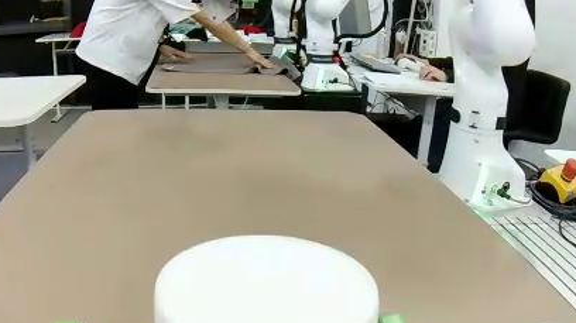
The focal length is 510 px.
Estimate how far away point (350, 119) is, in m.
1.028
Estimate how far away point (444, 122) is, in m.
2.291
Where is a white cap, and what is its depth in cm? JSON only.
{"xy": [266, 320], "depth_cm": 10.5}
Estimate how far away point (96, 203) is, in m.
0.588
